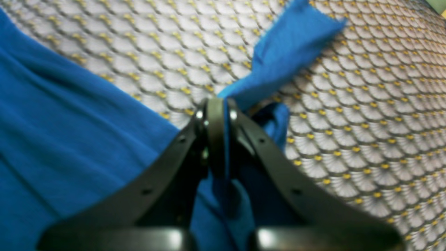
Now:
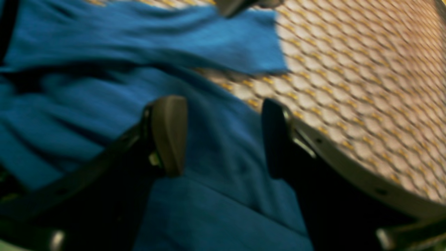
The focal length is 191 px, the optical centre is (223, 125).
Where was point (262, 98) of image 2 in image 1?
hidden
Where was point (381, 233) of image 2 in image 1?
on the gripper
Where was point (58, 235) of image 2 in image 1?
on the gripper
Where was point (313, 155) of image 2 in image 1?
on the gripper
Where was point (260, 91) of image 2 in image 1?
hidden
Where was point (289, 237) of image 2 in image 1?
out of view
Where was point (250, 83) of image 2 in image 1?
hidden
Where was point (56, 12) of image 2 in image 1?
[32, 75]
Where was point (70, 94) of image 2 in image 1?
[36, 176]
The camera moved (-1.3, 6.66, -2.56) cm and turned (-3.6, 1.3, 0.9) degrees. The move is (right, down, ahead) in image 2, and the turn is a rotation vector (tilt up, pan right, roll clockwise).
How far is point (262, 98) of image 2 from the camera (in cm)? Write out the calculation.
Same point in image 1: hidden, so can't triangulate
Depth ≈ 23.8 cm
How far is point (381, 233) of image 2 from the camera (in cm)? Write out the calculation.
Same point in image 1: it moves with the camera, so can't triangulate
Depth ≈ 4.3 cm
